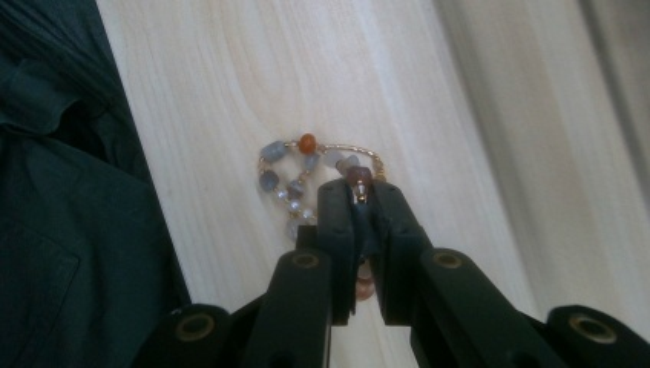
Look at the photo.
the spot at pixel [443, 108] observed depth: 16 cm
the spot at pixel [498, 163] vs the spot at pixel [459, 353] closest: the spot at pixel [459, 353]
farther item, the spot at pixel [74, 279] vs the spot at pixel [525, 189]: the spot at pixel [74, 279]
direct distance the spot at pixel [498, 163]–the spot at pixel [284, 177]: 10 cm
depth of the spot at pixel [284, 177]: 15 cm
real distance the spot at pixel [443, 108] to the spot at pixel [525, 189]: 6 cm
camera-to-spot at pixel [267, 298] distance: 6 cm
